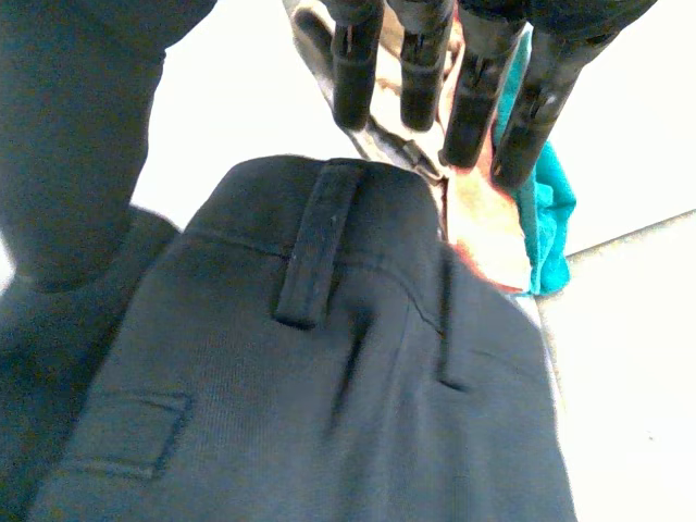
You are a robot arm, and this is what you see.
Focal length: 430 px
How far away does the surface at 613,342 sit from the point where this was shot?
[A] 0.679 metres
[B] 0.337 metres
A
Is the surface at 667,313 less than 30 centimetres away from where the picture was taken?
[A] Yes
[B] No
B
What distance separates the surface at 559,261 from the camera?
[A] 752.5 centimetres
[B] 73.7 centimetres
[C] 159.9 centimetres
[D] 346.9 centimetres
B
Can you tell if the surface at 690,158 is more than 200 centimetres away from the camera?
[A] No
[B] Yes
A
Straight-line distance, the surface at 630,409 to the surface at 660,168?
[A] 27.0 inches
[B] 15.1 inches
B
